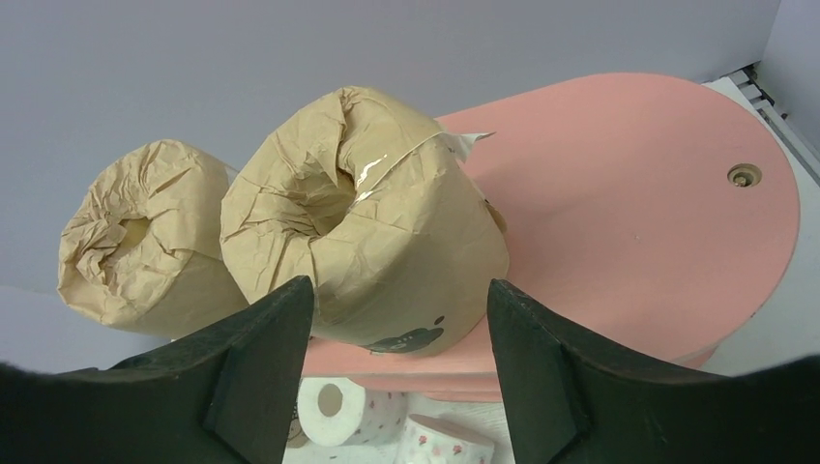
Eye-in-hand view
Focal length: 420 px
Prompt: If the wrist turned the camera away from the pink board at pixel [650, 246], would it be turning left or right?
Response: left

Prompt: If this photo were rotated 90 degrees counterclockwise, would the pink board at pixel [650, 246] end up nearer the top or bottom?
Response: top

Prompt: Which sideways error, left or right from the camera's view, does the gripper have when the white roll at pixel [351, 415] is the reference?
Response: right

